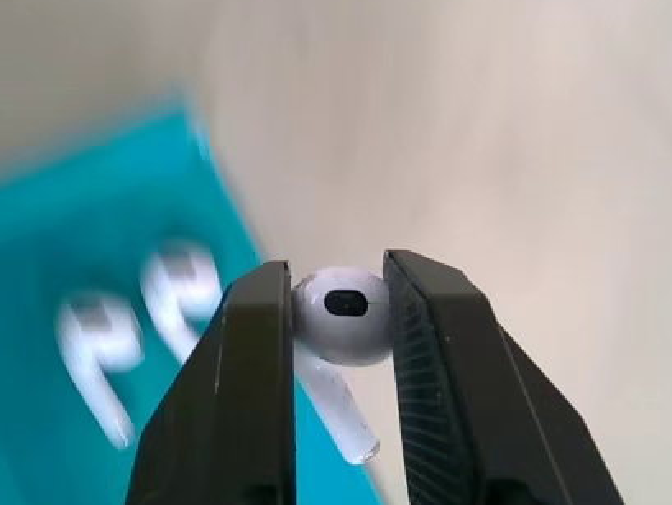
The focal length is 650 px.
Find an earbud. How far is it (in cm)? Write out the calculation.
Location: (97, 331)
Edge pixels: (100, 293), (100, 423)
Apparent span = 423 - 293 = 130 px
True span ≈ 3.1 cm
Depth = focal length × true span / apparent span = 650 × 3.1 / 130 = 15.5 cm
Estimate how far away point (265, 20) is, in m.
0.186
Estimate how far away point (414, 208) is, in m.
0.180
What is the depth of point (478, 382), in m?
0.066
